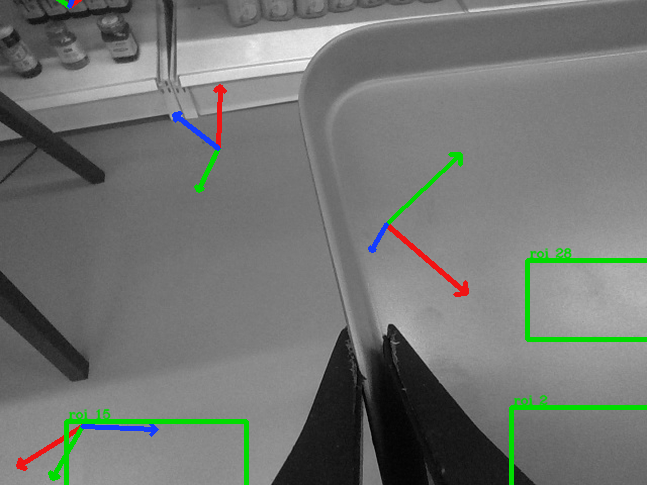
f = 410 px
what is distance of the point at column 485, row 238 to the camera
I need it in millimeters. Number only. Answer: 113
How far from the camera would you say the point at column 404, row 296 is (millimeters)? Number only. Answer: 106
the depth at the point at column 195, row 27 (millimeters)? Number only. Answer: 1210
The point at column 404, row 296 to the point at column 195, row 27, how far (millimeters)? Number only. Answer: 1360
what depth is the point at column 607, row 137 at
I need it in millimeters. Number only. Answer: 134
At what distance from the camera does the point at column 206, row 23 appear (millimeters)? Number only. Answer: 1218
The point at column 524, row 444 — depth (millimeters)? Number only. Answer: 98
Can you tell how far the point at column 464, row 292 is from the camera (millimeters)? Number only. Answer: 111
